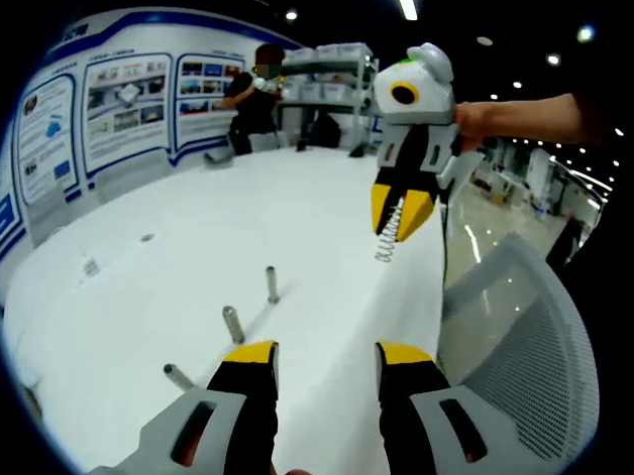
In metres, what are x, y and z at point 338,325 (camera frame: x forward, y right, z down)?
(0.258, 0.027, 0.112)

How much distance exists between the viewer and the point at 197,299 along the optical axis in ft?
0.89

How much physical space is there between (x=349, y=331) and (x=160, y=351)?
24.7 cm

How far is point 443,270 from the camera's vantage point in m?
0.37

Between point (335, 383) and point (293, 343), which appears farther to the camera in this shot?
point (293, 343)

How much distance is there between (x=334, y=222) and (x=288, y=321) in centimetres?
29.6

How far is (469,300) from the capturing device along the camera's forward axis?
26.2 cm

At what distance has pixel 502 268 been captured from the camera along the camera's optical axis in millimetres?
221

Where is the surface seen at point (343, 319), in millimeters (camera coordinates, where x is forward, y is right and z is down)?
(266, 35, 107)

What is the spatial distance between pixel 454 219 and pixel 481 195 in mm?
2610

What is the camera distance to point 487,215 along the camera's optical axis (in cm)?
319.6

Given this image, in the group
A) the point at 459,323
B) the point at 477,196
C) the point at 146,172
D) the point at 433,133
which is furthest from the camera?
the point at 477,196

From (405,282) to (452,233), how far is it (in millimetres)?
2660

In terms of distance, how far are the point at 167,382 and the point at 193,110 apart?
8.080 ft

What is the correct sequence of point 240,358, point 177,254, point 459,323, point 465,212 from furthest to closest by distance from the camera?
1. point 465,212
2. point 177,254
3. point 459,323
4. point 240,358

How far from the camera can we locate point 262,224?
1.564 feet

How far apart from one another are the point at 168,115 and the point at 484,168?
6.46 metres

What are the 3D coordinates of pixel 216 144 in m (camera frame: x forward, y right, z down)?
(2.190, -1.201, -1.111)

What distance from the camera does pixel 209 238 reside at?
0.41 meters

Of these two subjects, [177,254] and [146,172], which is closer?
[177,254]

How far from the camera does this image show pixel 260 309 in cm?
27.0

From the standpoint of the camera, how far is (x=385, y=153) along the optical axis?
204 mm
